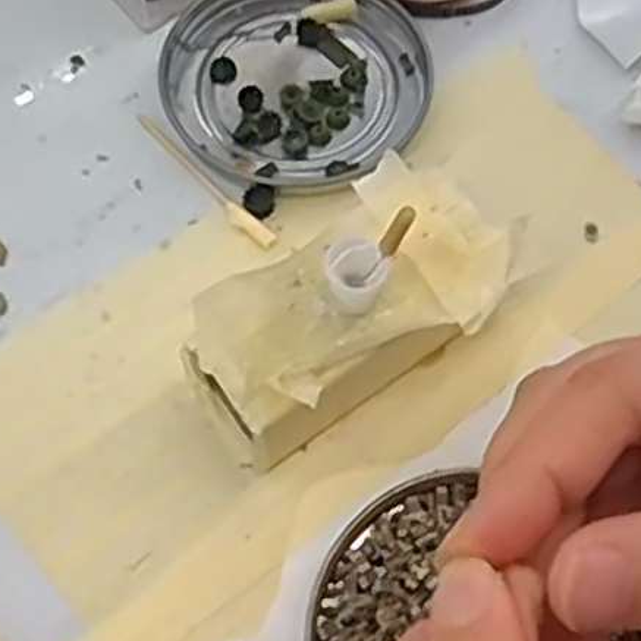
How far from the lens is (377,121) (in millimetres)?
297

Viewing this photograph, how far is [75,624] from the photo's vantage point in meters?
0.241

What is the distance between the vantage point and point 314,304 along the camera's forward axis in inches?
9.34

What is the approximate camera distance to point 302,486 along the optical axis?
0.253 m

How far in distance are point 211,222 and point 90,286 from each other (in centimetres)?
3.8

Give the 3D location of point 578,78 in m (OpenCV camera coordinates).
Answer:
(0.081, -0.076, 0.304)

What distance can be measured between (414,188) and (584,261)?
60 mm

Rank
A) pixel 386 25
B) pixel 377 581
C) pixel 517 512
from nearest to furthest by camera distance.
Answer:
pixel 517 512
pixel 377 581
pixel 386 25

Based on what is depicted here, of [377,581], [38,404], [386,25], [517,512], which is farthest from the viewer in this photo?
[386,25]

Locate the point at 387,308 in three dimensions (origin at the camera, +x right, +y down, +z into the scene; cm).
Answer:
(1.6, -0.3, 23.7)

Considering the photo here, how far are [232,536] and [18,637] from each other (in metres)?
0.053

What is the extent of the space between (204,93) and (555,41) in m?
0.113

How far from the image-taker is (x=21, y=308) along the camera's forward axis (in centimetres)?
27.4

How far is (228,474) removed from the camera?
254 millimetres

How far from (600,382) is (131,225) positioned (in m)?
0.153

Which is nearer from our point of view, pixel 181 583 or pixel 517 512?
pixel 517 512

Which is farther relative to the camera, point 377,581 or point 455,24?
point 455,24

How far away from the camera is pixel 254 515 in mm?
250

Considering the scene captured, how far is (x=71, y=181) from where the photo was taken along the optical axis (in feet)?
0.952

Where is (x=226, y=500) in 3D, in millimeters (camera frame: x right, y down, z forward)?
(-23, 45, 252)

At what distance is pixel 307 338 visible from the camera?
0.765 feet

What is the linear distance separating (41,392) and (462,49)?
16.5cm
